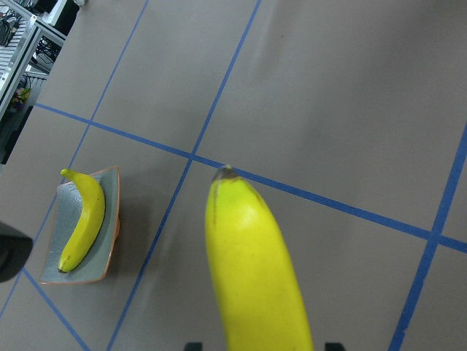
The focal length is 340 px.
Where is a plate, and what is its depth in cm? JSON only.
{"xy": [91, 270], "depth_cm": 60.5}
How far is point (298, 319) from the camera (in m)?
0.128
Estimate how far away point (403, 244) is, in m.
0.380
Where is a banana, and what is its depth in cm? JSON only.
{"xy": [257, 289], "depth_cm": 12.7}
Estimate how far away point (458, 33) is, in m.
0.417
